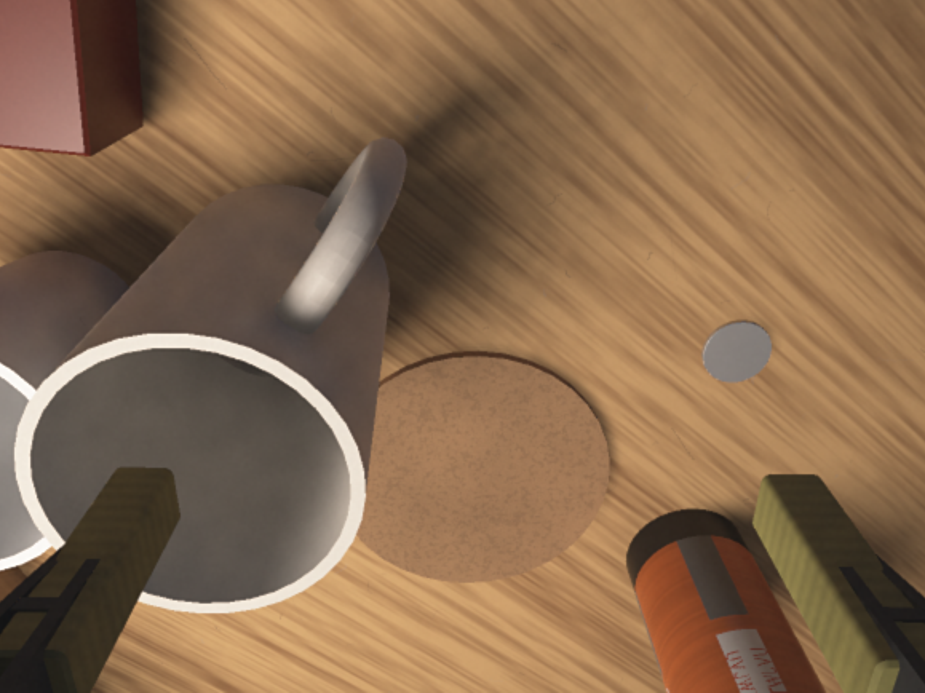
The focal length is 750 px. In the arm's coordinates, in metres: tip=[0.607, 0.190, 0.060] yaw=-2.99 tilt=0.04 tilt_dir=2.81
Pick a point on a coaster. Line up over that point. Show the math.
Coaster: at (480, 467)
Spot straight below the gripper: (446, 200)
Offset right in the picture ≈ 0.012 m
Offset up in the picture ≈ -0.099 m
Picture right, in the arm's axes = (cos(yaw), sin(yaw)) = (cos(-2.99), sin(-2.99)) = (-0.989, -0.151)
Picture up, in the arm's axes = (-sin(yaw), cos(yaw)) = (0.151, -0.989)
Move = offset right × picture right + offset up × picture up = 0.012 × (-0.989, -0.151) + (-0.099) × (0.151, -0.989) = (-0.027, 0.096) m
Target = tip + move = (0.607, 0.190) + (-0.027, 0.096) = (0.580, 0.286) m
Length of the move = √((-0.027)² + 0.096²) = 0.100 m
Lined up to begin with (within 0.02 m)? 0.100 ≥ 0.02, so no
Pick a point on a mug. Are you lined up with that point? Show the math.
Mug: at (229, 409)
Spot straight below the gripper: (446, 200)
Offset right in the picture ≈ -0.068 m
Offset up in the picture ≈ -0.058 m
Picture right, in the arm's axes = (cos(yaw), sin(yaw)) = (cos(-2.99), sin(-2.99)) = (-0.989, -0.151)
Picture up, in the arm's axes = (-sin(yaw), cos(yaw)) = (0.151, -0.989)
Move = offset right × picture right + offset up × picture up = -0.068 × (-0.989, -0.151) + (-0.058) × (0.151, -0.989) = (0.058, 0.068) m
Target = tip + move = (0.607, 0.190) + (0.058, 0.068) = (0.665, 0.258) m
Length of the move = √(0.058² + 0.068²) = 0.089 m
Lined up (within 0.02 m)? 0.089 ≥ 0.02, so no
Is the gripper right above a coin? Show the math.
Coin: at (737, 350)
Spot straight below the gripper: (446, 200)
Offset right in the picture ≈ 0.099 m
Offset up in the picture ≈ -0.054 m
Picture right, in the arm's axes = (cos(yaw), sin(yaw)) = (cos(-2.99), sin(-2.99)) = (-0.989, -0.151)
Picture up, in the arm's axes = (-sin(yaw), cos(yaw)) = (0.151, -0.989)
Move = offset right × picture right + offset up × picture up = 0.099 × (-0.989, -0.151) + (-0.054) × (0.151, -0.989) = (-0.106, 0.038) m
Target = tip + move = (0.607, 0.190) + (-0.106, 0.038) = (0.501, 0.228) m
Length of the move = √((-0.106)² + 0.038²) = 0.113 m
Lined up (within 0.02 m)? 0.113 ≥ 0.02, so no
